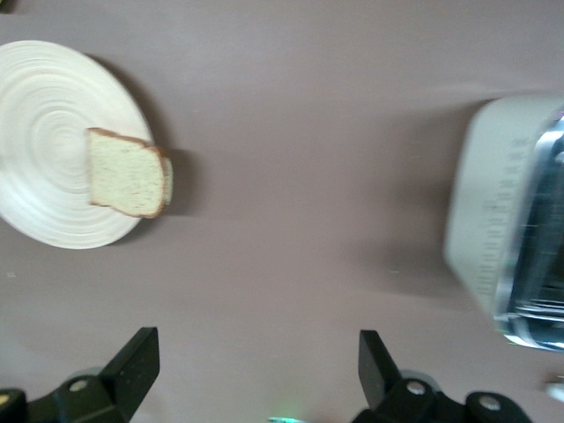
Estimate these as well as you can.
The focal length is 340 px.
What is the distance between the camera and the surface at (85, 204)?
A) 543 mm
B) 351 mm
A) 543 mm
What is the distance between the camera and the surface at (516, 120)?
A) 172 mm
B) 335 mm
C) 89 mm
B) 335 mm
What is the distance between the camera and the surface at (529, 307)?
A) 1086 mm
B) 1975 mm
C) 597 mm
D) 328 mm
D) 328 mm
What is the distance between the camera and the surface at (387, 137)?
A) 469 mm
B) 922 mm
A) 469 mm
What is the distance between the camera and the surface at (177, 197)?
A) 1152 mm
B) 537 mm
B) 537 mm
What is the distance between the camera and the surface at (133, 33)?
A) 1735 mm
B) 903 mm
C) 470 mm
C) 470 mm
